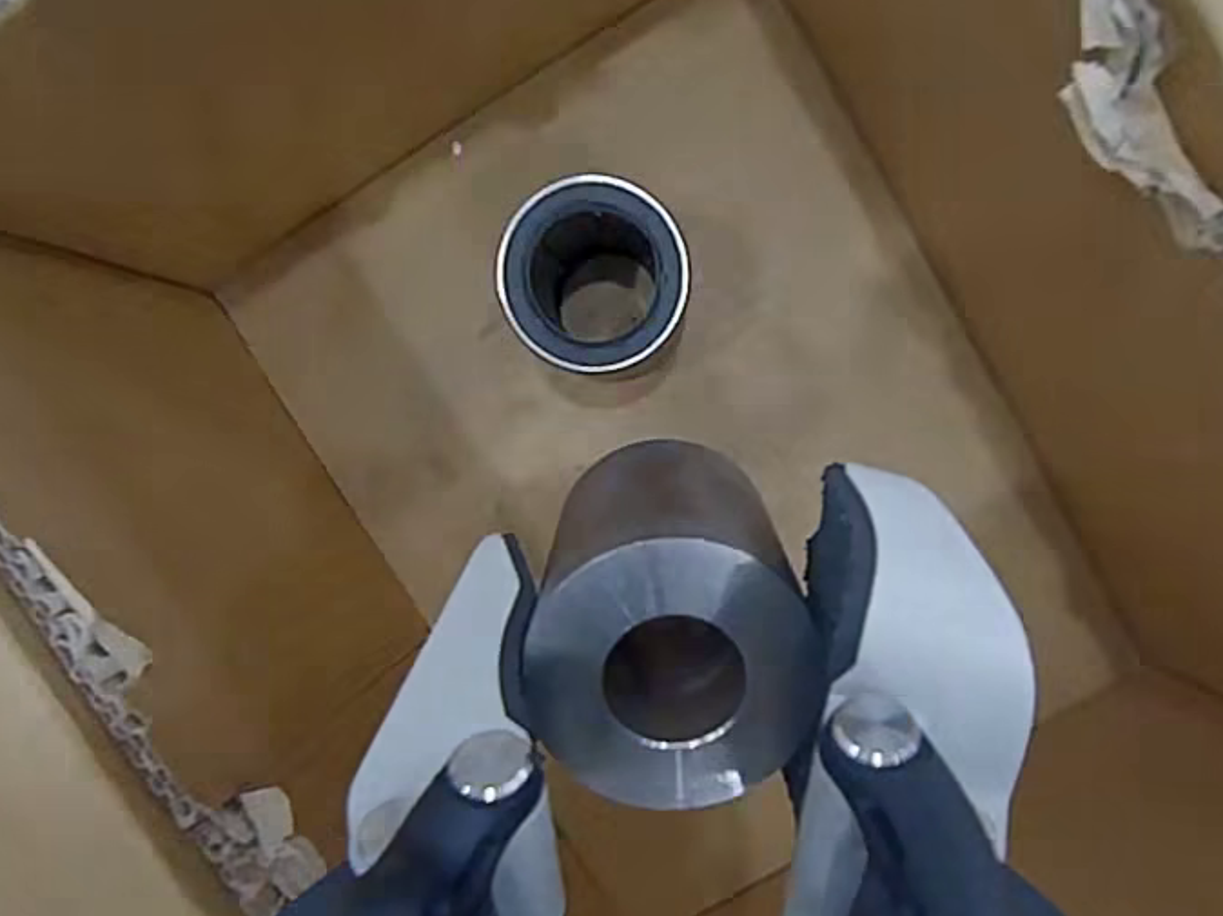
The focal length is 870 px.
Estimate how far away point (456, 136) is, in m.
0.285
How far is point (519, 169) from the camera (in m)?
0.287
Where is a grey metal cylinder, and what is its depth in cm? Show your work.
Position in the image: (672, 648)
Opposite edges: (525, 688), (792, 574)
Apparent size = √((792 - 525)² + (688 - 574)²) = 290 px
True size ≈ 3.3 cm
Depth = focal length · true size / apparent size = 870 · 3.3 / 290 = 9.9 cm
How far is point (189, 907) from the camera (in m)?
0.160
